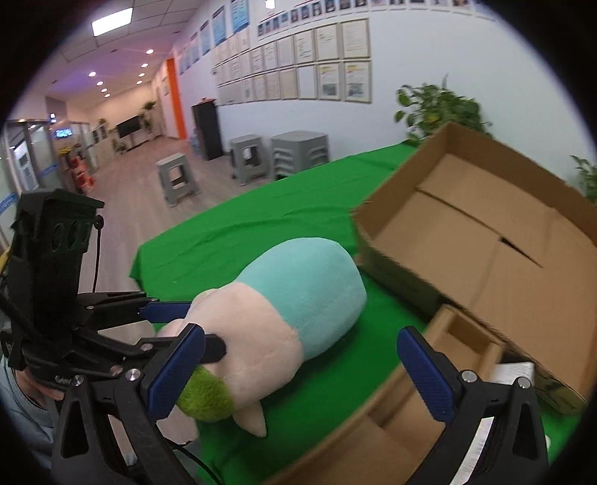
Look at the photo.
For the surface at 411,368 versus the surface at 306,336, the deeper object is the surface at 306,336.
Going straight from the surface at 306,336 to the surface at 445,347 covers 15.0 cm.
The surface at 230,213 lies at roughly 44.7 cm from the camera.
